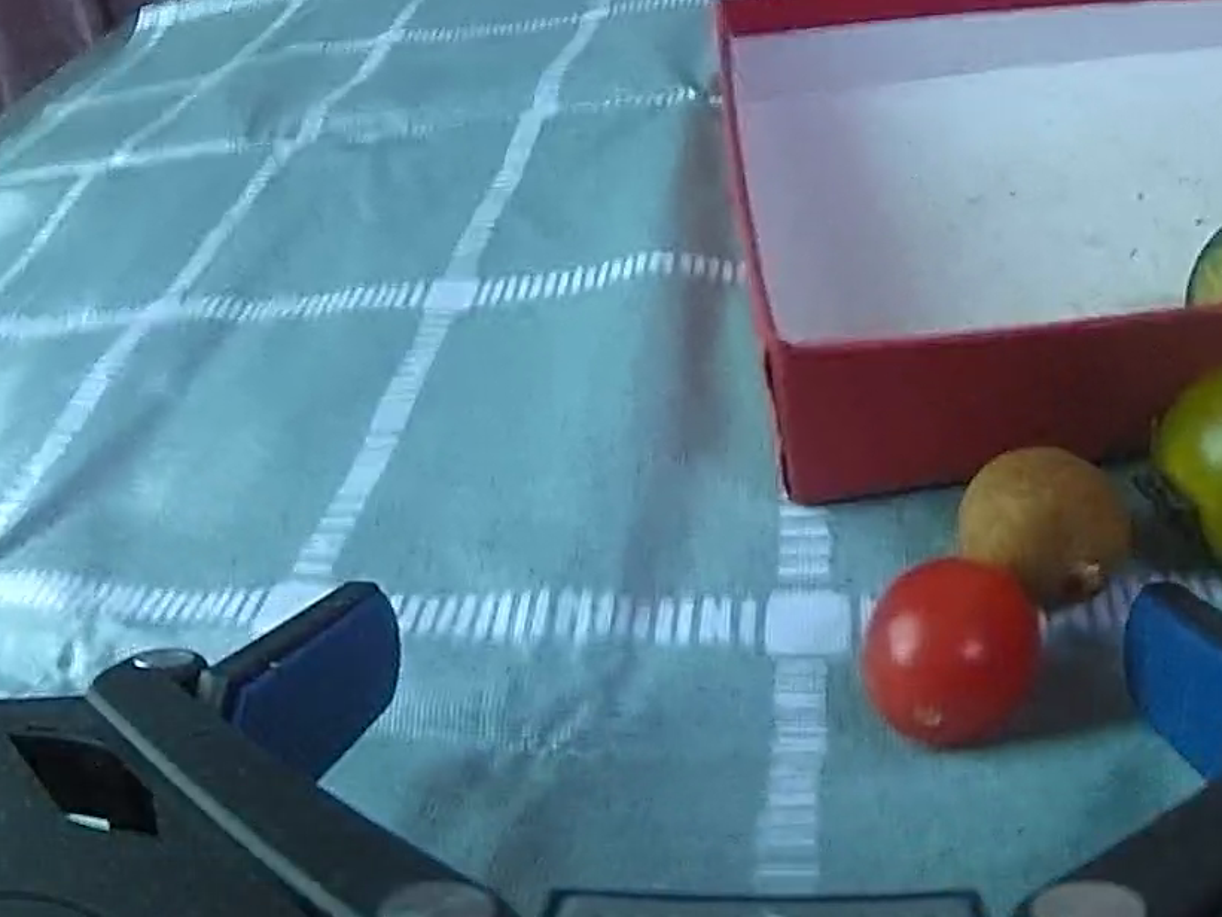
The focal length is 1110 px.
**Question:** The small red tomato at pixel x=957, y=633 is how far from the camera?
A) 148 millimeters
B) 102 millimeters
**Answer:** A)

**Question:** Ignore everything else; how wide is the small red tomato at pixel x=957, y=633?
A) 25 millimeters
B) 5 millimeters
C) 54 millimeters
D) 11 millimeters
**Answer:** A)

